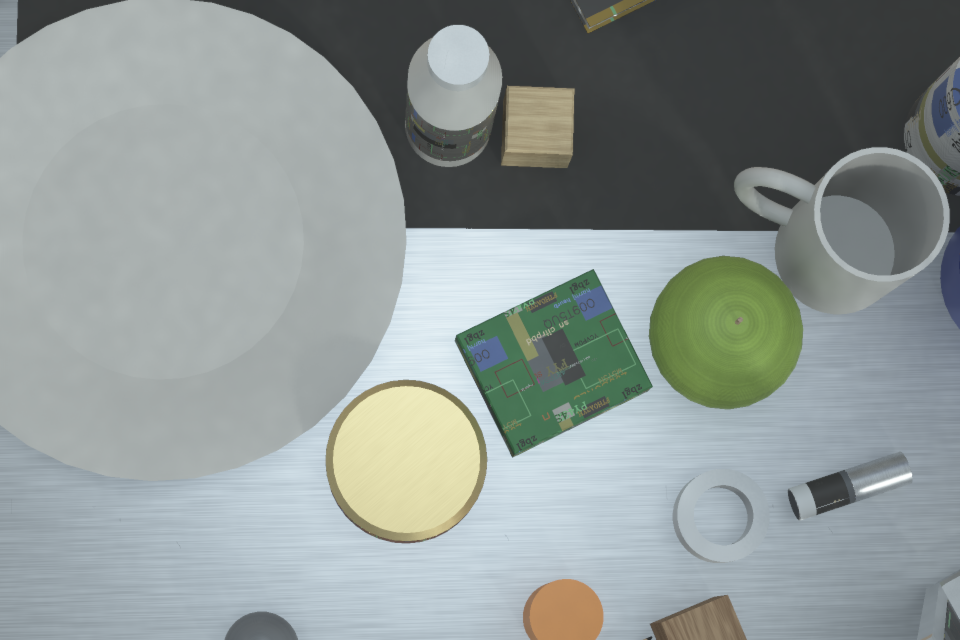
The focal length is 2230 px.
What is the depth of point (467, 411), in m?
1.173
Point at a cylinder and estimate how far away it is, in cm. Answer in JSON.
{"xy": [563, 612], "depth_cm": 114.0}
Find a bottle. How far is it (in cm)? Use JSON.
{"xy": [452, 96], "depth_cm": 110.3}
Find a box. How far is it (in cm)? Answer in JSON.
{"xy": [553, 363], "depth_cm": 118.6}
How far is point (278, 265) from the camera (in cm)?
120.8
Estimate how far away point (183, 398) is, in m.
1.192
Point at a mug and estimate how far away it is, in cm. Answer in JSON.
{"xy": [860, 223], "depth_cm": 122.7}
